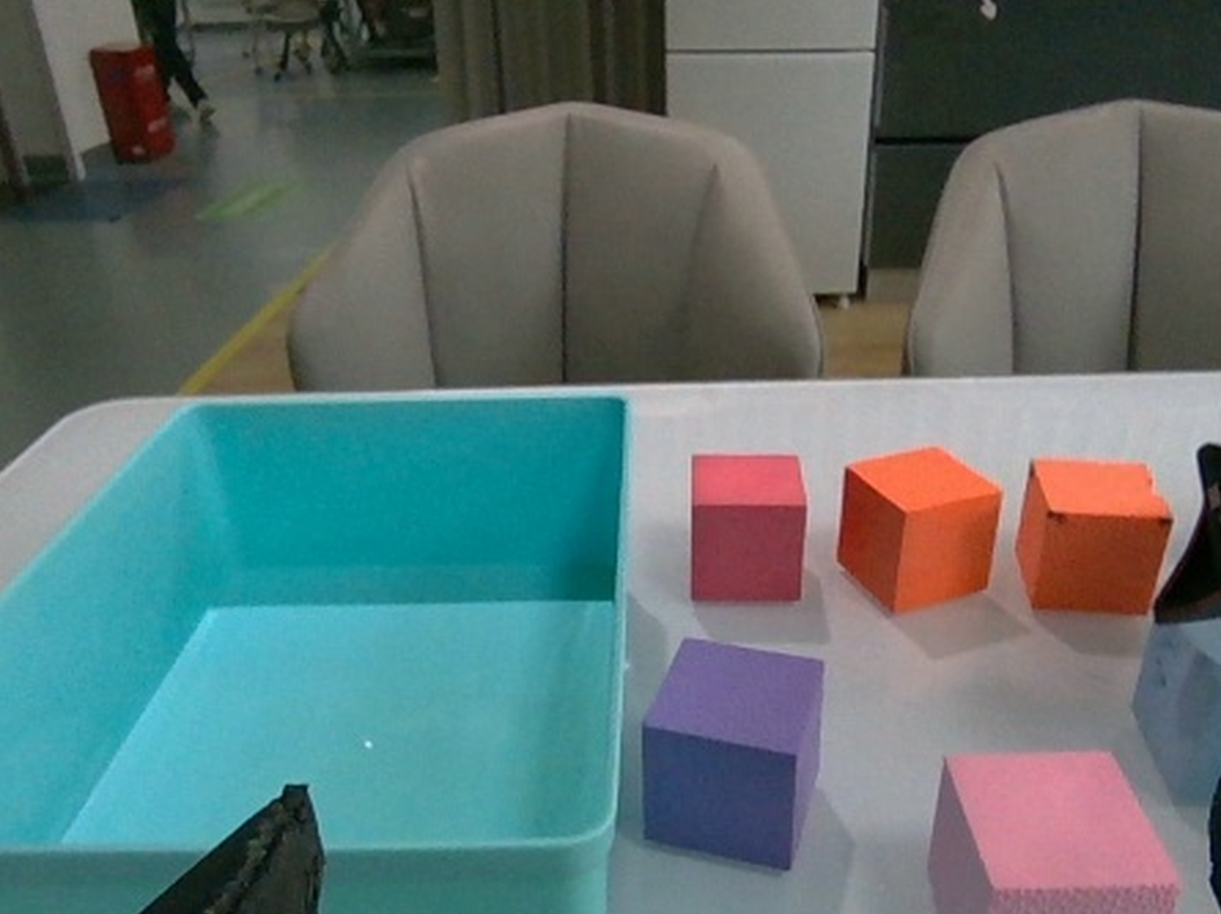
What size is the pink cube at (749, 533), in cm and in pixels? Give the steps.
Real span ≈ 7.6 cm
Opposite edges: (749, 457), (749, 599)
Span in the image = 599 − 457 = 142 px
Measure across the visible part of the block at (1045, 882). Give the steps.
Real span ≈ 8.5 cm
Opposite edges: (931, 882), (1178, 882)
Span in the image = 1178 − 931 = 247 px
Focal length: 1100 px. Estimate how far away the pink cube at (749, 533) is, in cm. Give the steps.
Distance from the camera = focal length × real span / span in the image = 1100 × 7.6 / 142 = 58.9 cm
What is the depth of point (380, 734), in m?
0.50
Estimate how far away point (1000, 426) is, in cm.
79.4
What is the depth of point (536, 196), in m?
1.04
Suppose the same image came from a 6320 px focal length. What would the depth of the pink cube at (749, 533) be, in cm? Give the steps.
Distance from the camera = focal length × real span / span in the image = 6320 × 7.6 / 142 = 338.3 cm
